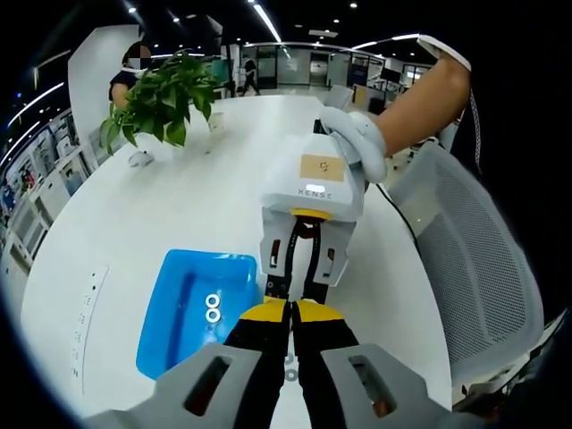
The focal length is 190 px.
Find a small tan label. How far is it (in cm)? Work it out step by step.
Pixel: (320, 167)
Edges: (300, 165), (344, 170)
Apparent size = √((344 − 300)² + (170 − 165)²) = 44 px
Real size ≈ 2.6 cm
Distance = focal length × real size / apparent size = 190 × 2.6 / 44 = 11.2 cm
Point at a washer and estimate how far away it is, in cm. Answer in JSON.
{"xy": [213, 297], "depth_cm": 21.6}
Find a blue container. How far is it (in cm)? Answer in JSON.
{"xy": [177, 328], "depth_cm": 17.6}
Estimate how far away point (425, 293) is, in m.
0.218
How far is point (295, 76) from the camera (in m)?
5.111
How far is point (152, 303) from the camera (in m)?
0.153
